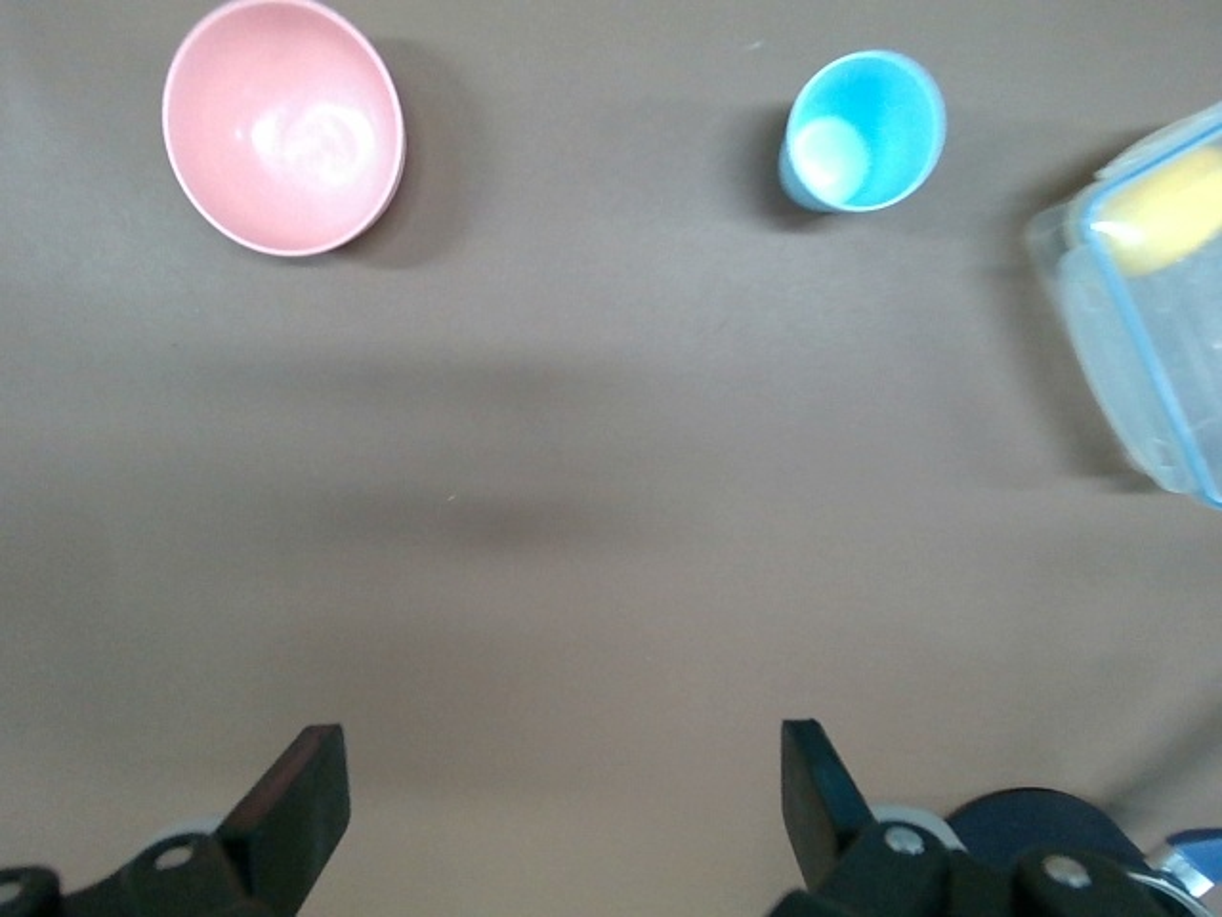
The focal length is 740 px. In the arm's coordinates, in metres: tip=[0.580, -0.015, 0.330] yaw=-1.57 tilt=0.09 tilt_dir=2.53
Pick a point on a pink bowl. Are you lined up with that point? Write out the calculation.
Pink bowl: at (281, 115)
Spot straight below the gripper: (620, 457)
Error right in the image ≈ -0.201 m
Error up in the image ≈ 0.211 m
Image right, in the arm's axes = (cos(yaw), sin(yaw)) = (cos(-1.57), sin(-1.57)) = (0.001, -1.000)
Image up, in the arm's axes = (-sin(yaw), cos(yaw)) = (1.000, 0.001)
Move = error right × image right + error up × image up = -0.201 × (0.001, -1.000) + 0.211 × (1.000, 0.001) = (0.211, 0.201) m
Goal = tip + move = (0.580, -0.015) + (0.211, 0.201) = (0.791, 0.186) m
Length of the move = √(0.211² + 0.201²) = 0.291 m
Lined up (within 0.02 m)? 0.291 ≥ 0.02, so no
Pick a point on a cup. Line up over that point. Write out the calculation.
Cup: at (867, 119)
Spot straight below the gripper: (620, 457)
Error right in the image ≈ 0.144 m
Error up in the image ≈ 0.201 m
Image right, in the arm's axes = (cos(yaw), sin(yaw)) = (cos(-1.57), sin(-1.57)) = (0.001, -1.000)
Image up, in the arm's axes = (-sin(yaw), cos(yaw)) = (1.000, 0.001)
Move = error right × image right + error up × image up = 0.144 × (0.001, -1.000) + 0.201 × (1.000, 0.001) = (0.201, -0.144) m
Goal = tip + move = (0.580, -0.015) + (0.201, -0.144) = (0.781, -0.159) m
Length of the move = √(0.201² + (-0.144)²) = 0.247 m
Lined up before the move (within 0.02 m)? 0.247 ≥ 0.02, so no
